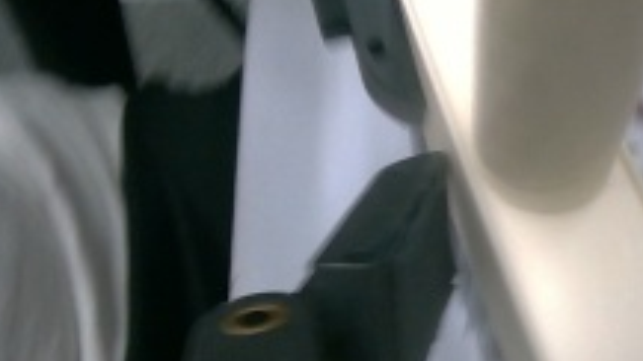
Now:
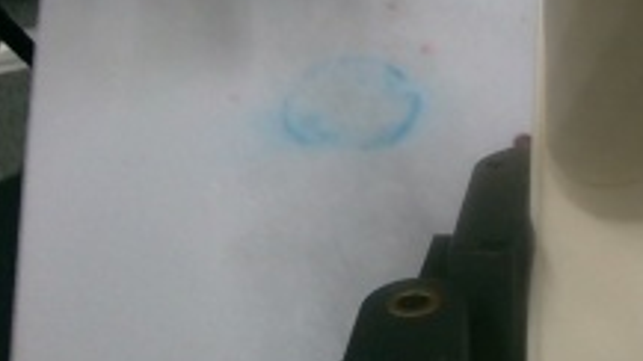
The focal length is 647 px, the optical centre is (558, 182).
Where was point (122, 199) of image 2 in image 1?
[321, 94]
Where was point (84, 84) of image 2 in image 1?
[292, 1]
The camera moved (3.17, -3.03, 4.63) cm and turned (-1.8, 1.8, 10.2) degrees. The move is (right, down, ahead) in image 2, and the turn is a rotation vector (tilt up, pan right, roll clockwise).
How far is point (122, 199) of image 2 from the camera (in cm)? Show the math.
In image 1: (321, 94)
Lens distortion: small
Corrected for the turn = (321, 94) rotated by (1.8, -1.8, -10.2) degrees = (283, 118)
Shift in x = 283 - 122 = 161 px
Pixels from centre = 283 - 558 = -275 px
Depth = (focal length * move right - pixels from centre * move ahead) / shift = (647 * 3.17 - (-275) * 4.63) / 161 = (2050.99 - (-1273.25)) / 161 = 3324.24 / 161 = 20.6 cm
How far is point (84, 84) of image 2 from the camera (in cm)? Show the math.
In image 1: (292, 1)
Lens distortion: small
Corrected for the turn = (292, 1) rotated by (1.8, -1.8, -10.2) degrees = (235, 29)
Shift in x = 235 - 84 = 151 px
Pixels from centre = 235 - 558 = -323 px
Depth = (focal length * move right - pixels from centre * move ahead) / shift = (647 * 3.17 - (-323) * 4.63) / 151 = (2050.99 - (-1495.49)) / 151 = 3546.48 / 151 = 23.5 cm
